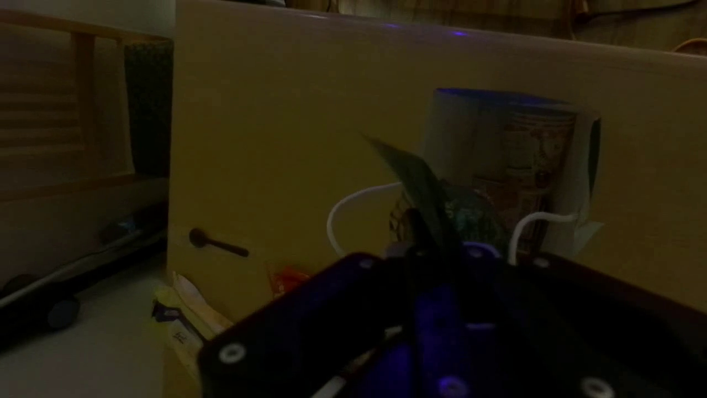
Which one is more distant from the lens: the dark spoon at x=218, y=242 or point x=45, y=376? Answer in JSON.
=> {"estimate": "point x=45, y=376"}
Between point x=189, y=241 and point x=93, y=315, which is further from where the shot was taken? Answer in JSON.
=> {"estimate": "point x=93, y=315"}
Can you tell how far point x=616, y=214 is from the camera, in inches? Round it. Answer in JSON.
=> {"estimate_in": 20}
